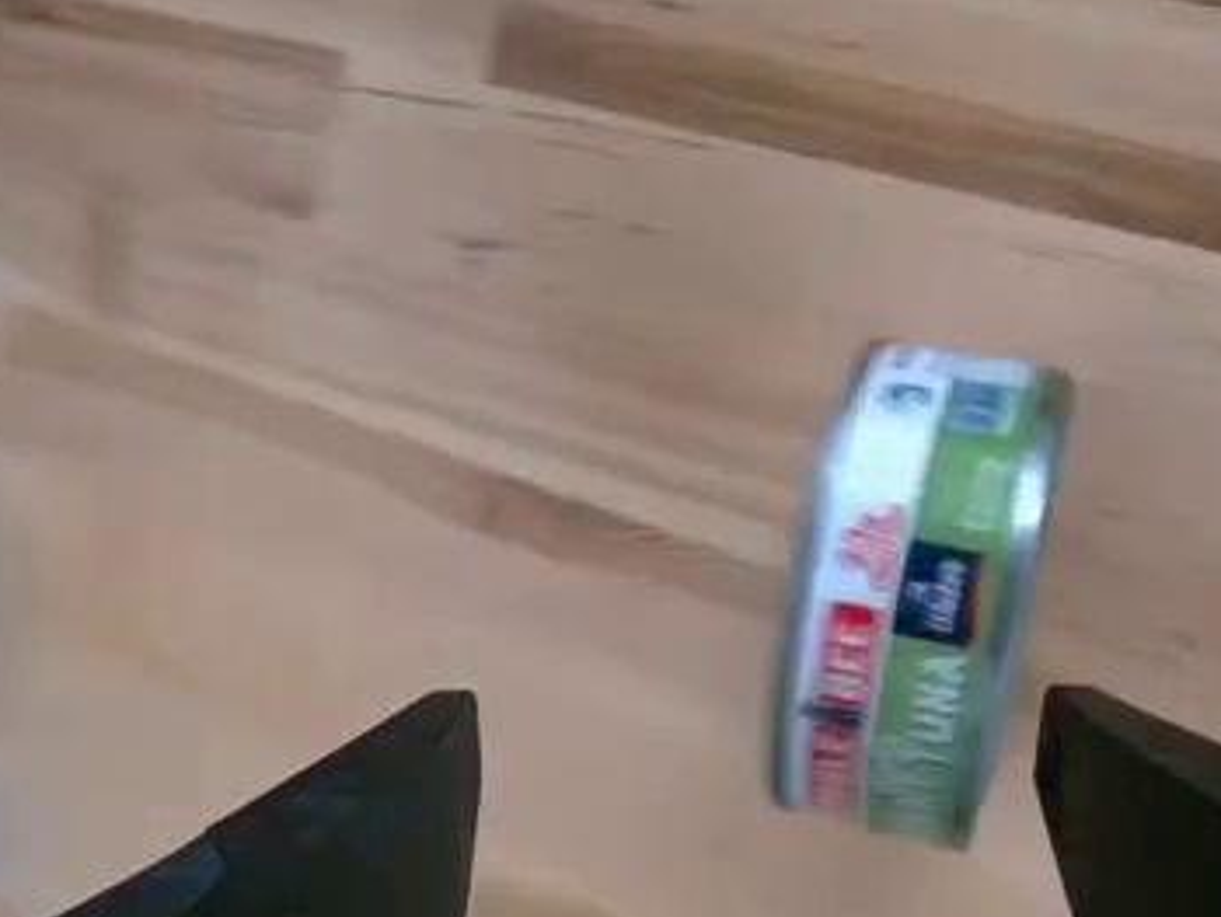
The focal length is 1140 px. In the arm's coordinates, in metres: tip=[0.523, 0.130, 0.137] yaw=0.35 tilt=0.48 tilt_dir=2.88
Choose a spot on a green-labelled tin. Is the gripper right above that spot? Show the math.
Green-labelled tin: pixel (929, 643)
Spot straight below the gripper: (894, 642)
Gap right in the picture ≈ 0.004 m
Gap up in the picture ≈ 0.001 m
Picture right, in the arm's axes = (cos(yaw), sin(yaw)) = (cos(0.35), sin(0.35)) = (0.939, 0.343)
Picture up, in the arm's axes = (-sin(yaw), cos(yaw)) = (-0.343, 0.939)
Move = gap right · picture right + gap up · picture up = 0.004 · (0.939, 0.343) + 0.001 · (-0.343, 0.939) = (0.003, 0.002) m
Goal = tip + move = (0.523, 0.130) + (0.003, 0.002) = (0.526, 0.132) m
Length of the move = √(0.003² + 0.002²) = 0.004 m
Lined up (within 0.02 m)? 0.004 < 0.02, so yes
